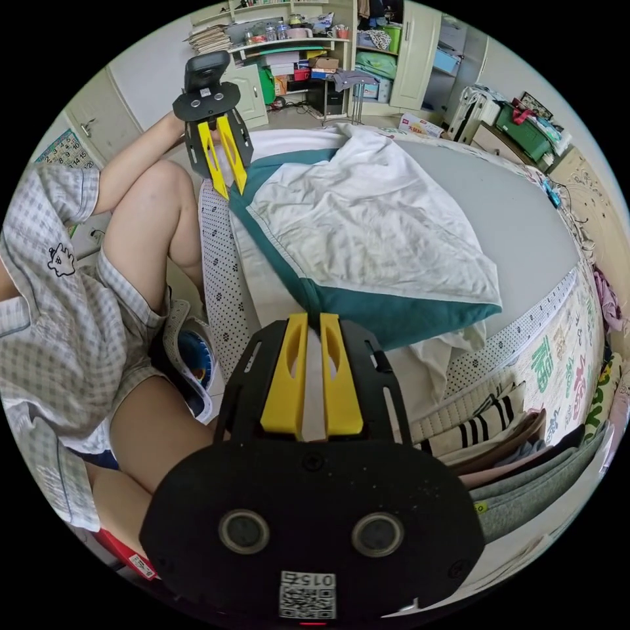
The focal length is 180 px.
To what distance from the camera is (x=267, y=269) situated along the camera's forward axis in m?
0.27

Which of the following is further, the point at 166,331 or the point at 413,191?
the point at 166,331

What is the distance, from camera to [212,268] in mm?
281

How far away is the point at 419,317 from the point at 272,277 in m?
0.22

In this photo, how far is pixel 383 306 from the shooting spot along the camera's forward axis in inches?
9.62

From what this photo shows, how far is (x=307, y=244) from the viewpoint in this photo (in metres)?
0.27

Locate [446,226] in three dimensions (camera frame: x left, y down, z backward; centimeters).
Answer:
(-25.3, -17.8, -28.0)

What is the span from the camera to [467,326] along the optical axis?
0.737 feet

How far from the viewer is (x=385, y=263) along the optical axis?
26.2cm

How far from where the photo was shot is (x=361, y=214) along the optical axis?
282mm

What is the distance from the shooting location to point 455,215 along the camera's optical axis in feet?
0.94

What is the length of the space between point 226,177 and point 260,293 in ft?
1.01

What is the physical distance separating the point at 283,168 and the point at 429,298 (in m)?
0.38

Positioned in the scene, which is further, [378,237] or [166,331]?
[166,331]

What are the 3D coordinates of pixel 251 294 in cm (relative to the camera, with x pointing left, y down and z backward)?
(9.6, -3.5, -25.9)

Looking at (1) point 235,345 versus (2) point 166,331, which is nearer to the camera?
(1) point 235,345

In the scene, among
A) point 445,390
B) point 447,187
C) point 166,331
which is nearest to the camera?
point 445,390

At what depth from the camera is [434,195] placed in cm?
29.9

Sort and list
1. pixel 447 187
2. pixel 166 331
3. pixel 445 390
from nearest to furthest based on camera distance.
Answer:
pixel 445 390
pixel 447 187
pixel 166 331

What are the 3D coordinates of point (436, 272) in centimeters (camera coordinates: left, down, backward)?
(-19.4, -7.4, -25.6)

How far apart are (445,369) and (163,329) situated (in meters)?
0.78

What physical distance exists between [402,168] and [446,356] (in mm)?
414

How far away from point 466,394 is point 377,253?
0.27m
